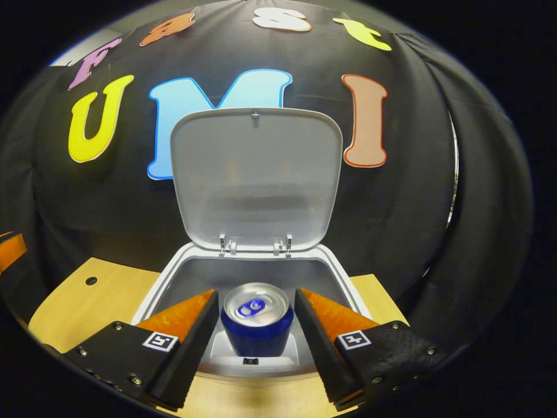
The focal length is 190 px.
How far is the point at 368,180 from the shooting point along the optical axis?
44.6cm

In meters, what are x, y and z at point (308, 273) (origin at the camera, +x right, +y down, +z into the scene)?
(0.045, 0.102, 0.247)

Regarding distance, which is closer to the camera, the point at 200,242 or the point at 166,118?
the point at 200,242

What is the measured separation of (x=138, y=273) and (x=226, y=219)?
52.5 centimetres

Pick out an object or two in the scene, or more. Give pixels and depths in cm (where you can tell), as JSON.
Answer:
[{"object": "wooden desktop", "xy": [102, 296]}, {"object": "garbage bin", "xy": [162, 290], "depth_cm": 14.1}, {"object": "pop can", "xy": [257, 319], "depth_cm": 11.5}]

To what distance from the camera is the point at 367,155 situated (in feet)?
1.375

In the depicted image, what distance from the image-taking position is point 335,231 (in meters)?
0.489

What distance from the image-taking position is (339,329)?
0.270ft

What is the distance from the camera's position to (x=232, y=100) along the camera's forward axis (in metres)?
0.332

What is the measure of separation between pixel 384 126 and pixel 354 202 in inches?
10.15

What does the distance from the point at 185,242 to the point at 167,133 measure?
1.054 ft

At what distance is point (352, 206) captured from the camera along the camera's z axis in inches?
18.38

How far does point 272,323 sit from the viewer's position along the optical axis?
0.113m

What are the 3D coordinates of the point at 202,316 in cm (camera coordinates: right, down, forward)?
(-4.8, 8.2, 9.7)

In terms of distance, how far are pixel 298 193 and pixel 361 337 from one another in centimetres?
17.0

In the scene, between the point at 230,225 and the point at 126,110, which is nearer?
the point at 230,225

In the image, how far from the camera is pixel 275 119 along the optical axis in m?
0.165

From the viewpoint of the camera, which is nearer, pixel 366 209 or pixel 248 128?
pixel 248 128
